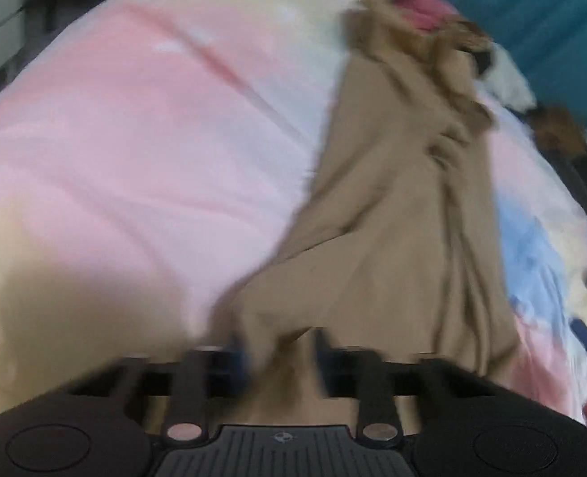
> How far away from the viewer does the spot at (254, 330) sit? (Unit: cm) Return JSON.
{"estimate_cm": 16.4}
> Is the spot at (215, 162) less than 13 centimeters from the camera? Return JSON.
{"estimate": false}
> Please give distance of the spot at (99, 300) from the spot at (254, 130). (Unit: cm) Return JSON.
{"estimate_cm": 16.0}
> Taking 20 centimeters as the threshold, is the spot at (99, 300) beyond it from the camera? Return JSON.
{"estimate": false}
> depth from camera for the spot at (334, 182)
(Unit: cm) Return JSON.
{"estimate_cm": 24.7}
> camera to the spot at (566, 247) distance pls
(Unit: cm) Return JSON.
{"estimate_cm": 52.7}
